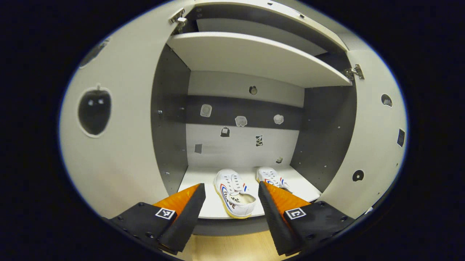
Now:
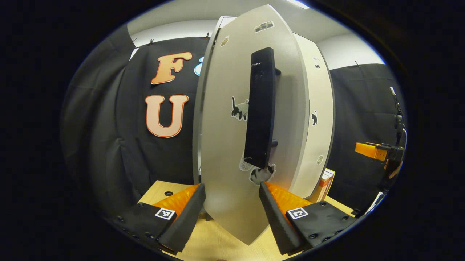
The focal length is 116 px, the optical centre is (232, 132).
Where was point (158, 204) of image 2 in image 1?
on the gripper
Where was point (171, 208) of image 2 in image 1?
on the gripper
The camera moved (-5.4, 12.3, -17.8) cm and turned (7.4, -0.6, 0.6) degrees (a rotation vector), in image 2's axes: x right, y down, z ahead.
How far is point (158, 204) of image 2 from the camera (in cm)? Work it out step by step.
Match in image 1: it moves with the camera, so can't triangulate
Depth by eye ≈ 7.2 cm
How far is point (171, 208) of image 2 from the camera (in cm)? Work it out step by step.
Match in image 1: it moves with the camera, so can't triangulate
Depth by eye ≈ 7.2 cm
